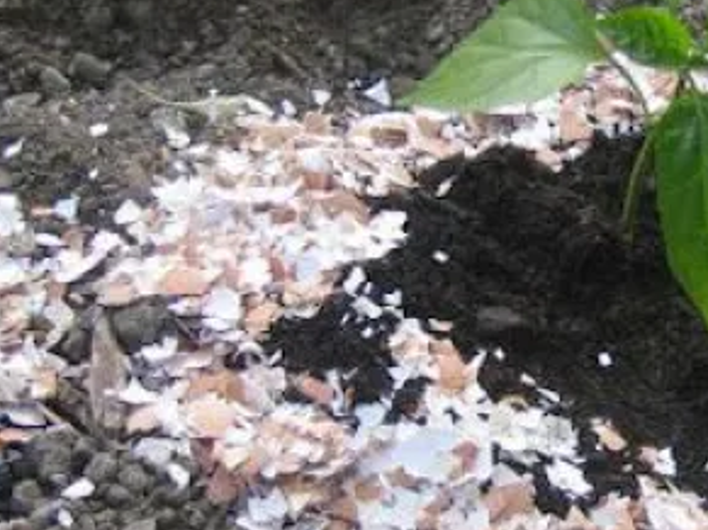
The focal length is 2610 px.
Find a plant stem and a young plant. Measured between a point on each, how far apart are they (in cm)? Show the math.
Plant stem: pixel (641, 151), depth ≈ 84.5 cm
Young plant: pixel (697, 117), depth ≈ 76.8 cm
Offset in the image plane ≈ 1.9 cm
Depth offset = 84.5 − 76.8 = 7.7 cm
Total distance = √(offset in the image plane² + depth offset²) = √(1.9² + 7.7²) = 7.9 cm
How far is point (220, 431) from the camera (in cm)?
78.9
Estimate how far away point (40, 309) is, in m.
0.828
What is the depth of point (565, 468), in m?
0.790
